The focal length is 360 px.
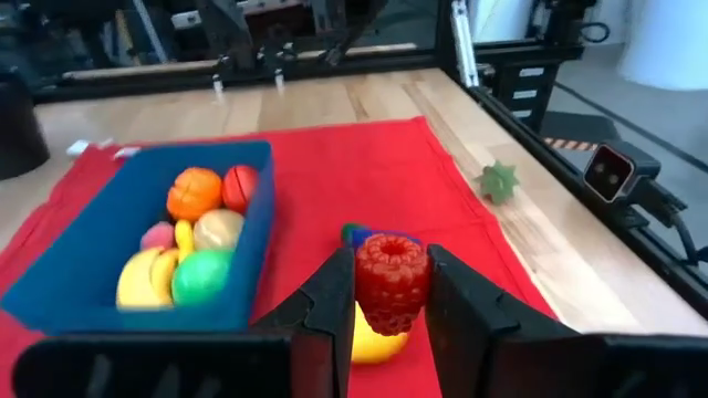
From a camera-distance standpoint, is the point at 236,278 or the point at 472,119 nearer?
the point at 236,278

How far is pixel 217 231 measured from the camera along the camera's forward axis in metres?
0.274

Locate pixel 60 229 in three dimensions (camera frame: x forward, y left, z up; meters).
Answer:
(0.340, 0.285, -0.025)

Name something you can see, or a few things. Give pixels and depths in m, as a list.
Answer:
- red raspberry (389,283): 0.086 m
- red cloth (430,189): 0.367 m

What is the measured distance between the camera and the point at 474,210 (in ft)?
1.107

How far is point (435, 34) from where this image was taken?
0.714 metres

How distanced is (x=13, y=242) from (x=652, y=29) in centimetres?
372.5

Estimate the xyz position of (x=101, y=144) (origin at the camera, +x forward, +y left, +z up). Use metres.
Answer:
(0.475, 0.343, 0.079)

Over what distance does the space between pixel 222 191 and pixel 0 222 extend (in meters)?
0.238

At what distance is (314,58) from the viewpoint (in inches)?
26.44

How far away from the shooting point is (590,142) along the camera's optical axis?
2.092 metres

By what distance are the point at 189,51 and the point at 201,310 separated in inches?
10.01

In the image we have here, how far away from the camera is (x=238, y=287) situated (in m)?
0.221

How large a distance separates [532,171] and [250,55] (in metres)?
0.500

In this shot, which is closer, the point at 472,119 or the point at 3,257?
the point at 3,257

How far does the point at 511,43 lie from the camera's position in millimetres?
705

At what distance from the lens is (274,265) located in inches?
11.44

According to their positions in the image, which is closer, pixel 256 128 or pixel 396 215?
pixel 396 215
